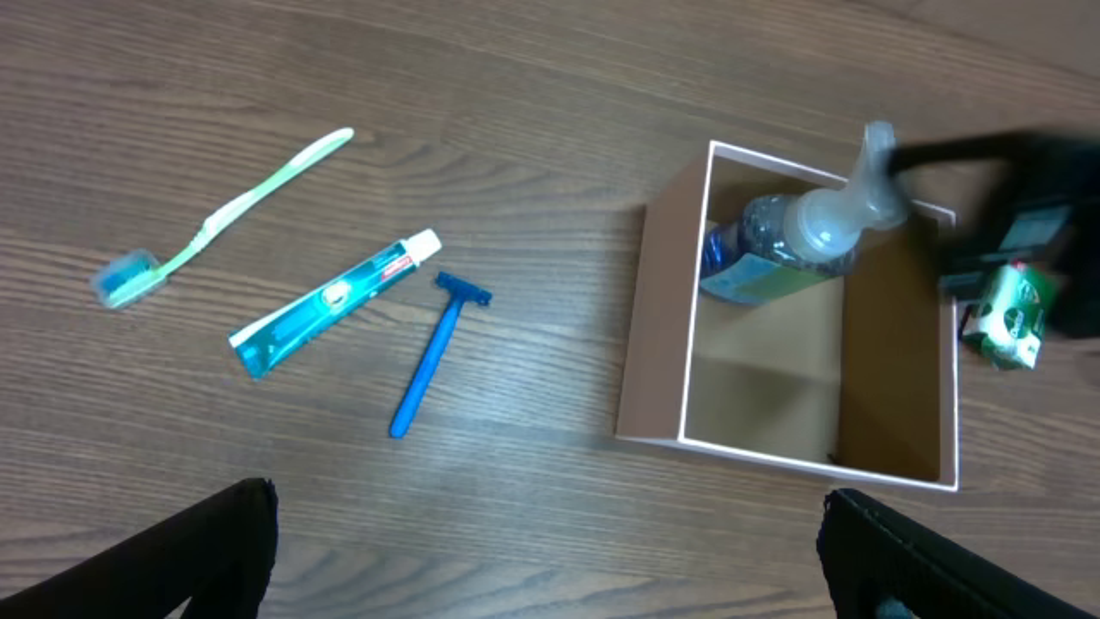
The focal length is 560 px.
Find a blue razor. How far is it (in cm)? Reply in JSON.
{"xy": [464, 291], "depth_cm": 38.6}
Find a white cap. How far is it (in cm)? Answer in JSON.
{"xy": [421, 243], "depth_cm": 37.7}
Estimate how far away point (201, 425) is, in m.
0.343
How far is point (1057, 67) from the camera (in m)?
0.584
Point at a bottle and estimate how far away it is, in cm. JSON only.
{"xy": [781, 250], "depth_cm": 33.9}
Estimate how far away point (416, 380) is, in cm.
36.8
